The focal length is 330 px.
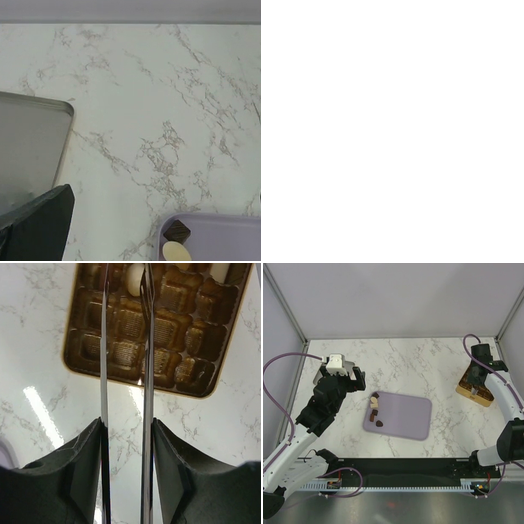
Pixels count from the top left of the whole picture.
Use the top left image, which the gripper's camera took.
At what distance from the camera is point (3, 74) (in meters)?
0.553

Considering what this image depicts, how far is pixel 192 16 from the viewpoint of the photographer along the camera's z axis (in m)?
0.654

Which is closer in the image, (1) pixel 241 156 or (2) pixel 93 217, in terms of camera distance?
(2) pixel 93 217

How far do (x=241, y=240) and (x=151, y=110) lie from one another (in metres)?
0.234

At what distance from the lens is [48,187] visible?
44.9 cm

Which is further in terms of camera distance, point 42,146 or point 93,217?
point 42,146

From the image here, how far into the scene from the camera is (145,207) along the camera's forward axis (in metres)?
0.437

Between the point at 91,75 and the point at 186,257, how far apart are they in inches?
12.70

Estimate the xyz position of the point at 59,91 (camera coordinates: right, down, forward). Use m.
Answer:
(-0.110, -0.059, 0.537)

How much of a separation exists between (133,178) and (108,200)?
4.7 centimetres

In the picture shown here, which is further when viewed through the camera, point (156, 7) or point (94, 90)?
point (156, 7)

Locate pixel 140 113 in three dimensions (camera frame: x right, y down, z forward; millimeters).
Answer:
(17, -26, 519)

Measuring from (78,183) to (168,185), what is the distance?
0.122 metres

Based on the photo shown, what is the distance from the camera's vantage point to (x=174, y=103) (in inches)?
20.95

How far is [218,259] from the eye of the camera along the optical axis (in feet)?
1.304

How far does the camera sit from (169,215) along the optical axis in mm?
431

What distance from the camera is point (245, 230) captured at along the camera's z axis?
0.418 metres

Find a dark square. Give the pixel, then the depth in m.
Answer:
(176,230), 0.404 m
